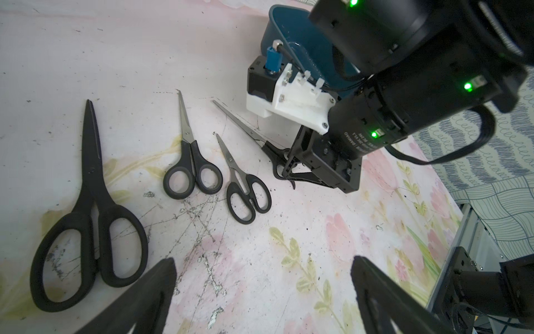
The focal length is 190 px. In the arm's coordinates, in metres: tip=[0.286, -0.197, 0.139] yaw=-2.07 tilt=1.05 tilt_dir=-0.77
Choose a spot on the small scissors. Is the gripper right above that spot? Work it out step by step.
Small scissors: pixel (251, 179)
Where the gripper would land: (213, 272)
Gap right in the picture ≈ 0.034 m
Gap up in the picture ≈ 0.102 m
Picture right, in the arm's axes = (cos(yaw), sin(yaw)) = (cos(-2.07), sin(-2.07)) = (-0.479, -0.878)
Picture up, in the arm's axes = (-sin(yaw), cos(yaw)) = (0.878, -0.479)
Move = gap right × picture right + gap up × picture up = 0.034 × (-0.479, -0.878) + 0.102 × (0.878, -0.479) = (0.073, -0.079) m
New position = tip + move = (0.286, -0.197) + (0.073, -0.079) = (0.359, -0.276) m
Length of the move = √(0.073² + (-0.079)²) = 0.108 m
Lined up (within 0.02 m)? 0.108 ≥ 0.02, so no
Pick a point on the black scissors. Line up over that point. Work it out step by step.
Black scissors: pixel (76, 220)
Where the gripper would land: (213, 272)
Gap right in the picture ≈ -0.119 m
Gap up in the picture ≈ 0.034 m
Picture right, in the arm's axes = (cos(yaw), sin(yaw)) = (cos(-2.07), sin(-2.07)) = (-0.479, -0.878)
Picture up, in the arm's axes = (-sin(yaw), cos(yaw)) = (0.878, -0.479)
Move = gap right × picture right + gap up × picture up = -0.119 × (-0.479, -0.878) + 0.034 × (0.878, -0.479) = (0.087, 0.088) m
New position = tip + move = (0.286, -0.197) + (0.087, 0.088) = (0.373, -0.109) m
Length of the move = √(0.087² + 0.088²) = 0.124 m
Already lined up (within 0.02 m)? 0.124 ≥ 0.02, so no
